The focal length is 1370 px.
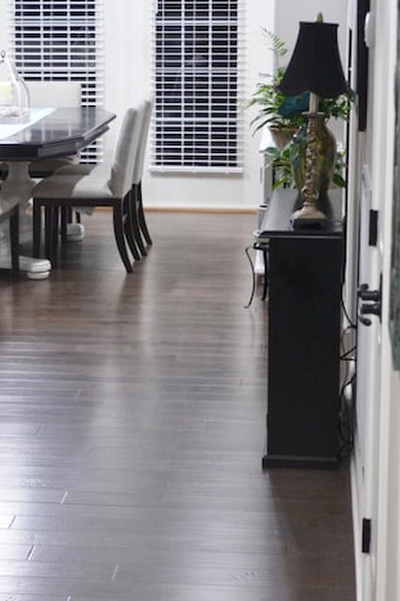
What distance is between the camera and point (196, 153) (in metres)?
10.9

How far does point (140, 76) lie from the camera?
10.8 m

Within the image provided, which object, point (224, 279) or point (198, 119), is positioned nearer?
point (224, 279)

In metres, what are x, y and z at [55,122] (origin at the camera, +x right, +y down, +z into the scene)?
(-0.96, -1.19, 9.14)

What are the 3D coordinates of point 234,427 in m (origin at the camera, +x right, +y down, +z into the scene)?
(0.14, 0.51, 5.58)

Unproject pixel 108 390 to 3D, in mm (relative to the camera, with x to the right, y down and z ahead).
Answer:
(-404, 398, 6083)

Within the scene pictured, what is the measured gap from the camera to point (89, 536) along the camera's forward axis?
4435 millimetres

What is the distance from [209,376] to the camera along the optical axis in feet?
20.7

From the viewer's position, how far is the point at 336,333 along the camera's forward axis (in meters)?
4.88

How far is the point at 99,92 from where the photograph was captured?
10.9m

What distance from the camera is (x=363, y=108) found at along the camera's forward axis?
461cm

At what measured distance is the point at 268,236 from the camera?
16.1 ft

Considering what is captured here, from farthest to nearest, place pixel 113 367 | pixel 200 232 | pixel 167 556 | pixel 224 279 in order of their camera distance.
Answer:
1. pixel 200 232
2. pixel 224 279
3. pixel 113 367
4. pixel 167 556

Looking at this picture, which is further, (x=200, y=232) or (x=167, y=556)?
(x=200, y=232)

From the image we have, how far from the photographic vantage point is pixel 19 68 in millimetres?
10912

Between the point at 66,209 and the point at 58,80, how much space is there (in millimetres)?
2131

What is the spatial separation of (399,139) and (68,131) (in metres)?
6.15

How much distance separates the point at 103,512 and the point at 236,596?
0.78 metres

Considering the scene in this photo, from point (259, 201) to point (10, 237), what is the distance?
2821 millimetres

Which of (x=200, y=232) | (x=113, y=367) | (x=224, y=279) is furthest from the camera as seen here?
(x=200, y=232)

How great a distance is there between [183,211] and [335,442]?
604 cm

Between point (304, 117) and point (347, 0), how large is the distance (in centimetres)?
288

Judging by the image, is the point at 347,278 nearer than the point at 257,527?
No
